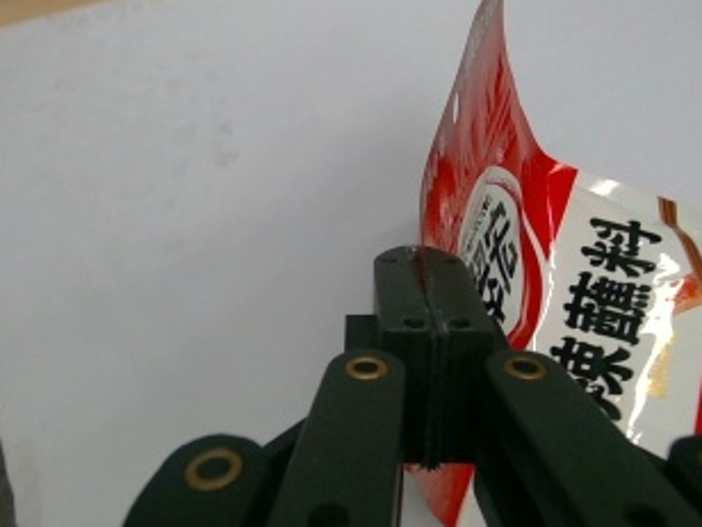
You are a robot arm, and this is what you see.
pixel (545,19) camera depth: 0.322 m
packet position in the image: (609,295)
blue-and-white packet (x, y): Not in frame
